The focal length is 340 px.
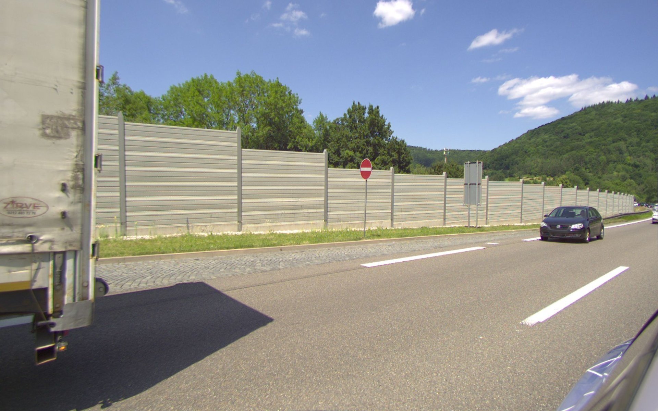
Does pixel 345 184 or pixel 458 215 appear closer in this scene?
pixel 345 184

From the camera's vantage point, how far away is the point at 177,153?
40.5 feet

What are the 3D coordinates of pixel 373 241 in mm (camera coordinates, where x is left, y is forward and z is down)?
(-1723, 12123, 1380)

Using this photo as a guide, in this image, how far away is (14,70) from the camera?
82.2 inches

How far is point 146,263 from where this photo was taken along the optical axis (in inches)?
307

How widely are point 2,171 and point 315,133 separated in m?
46.0

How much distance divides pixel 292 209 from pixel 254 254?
18.4ft

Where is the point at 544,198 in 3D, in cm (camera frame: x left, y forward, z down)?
(-1685, 2603, -24)

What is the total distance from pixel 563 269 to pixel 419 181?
435 inches

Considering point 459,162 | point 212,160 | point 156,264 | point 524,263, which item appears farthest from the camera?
point 459,162

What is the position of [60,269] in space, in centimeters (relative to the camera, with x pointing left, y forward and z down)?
(547, 704, 135)

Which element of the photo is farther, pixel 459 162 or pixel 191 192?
pixel 459 162

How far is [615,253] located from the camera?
10.2 meters

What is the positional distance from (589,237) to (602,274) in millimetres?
7712

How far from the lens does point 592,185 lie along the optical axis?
33612 mm

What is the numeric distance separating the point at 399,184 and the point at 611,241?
350 inches

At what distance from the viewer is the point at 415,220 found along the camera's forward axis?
18.4 m

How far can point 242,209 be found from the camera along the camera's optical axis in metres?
13.6

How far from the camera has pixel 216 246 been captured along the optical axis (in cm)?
942

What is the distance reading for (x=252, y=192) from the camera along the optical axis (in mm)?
13794

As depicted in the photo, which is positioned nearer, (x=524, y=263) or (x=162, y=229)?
(x=524, y=263)

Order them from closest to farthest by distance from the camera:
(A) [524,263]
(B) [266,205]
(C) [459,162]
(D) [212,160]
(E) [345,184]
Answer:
(A) [524,263], (D) [212,160], (B) [266,205], (E) [345,184], (C) [459,162]

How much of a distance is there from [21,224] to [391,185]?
1625 cm
